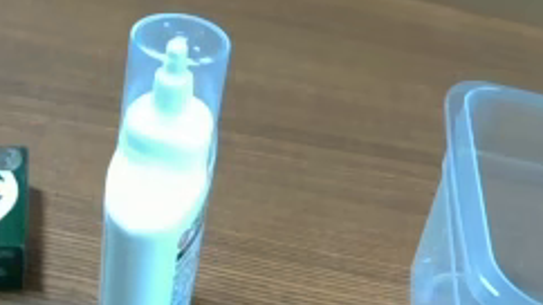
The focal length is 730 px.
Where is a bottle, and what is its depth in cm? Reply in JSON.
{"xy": [160, 169], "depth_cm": 21.2}
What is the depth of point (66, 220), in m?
0.326
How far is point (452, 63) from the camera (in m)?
0.532
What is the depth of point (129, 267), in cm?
21.7
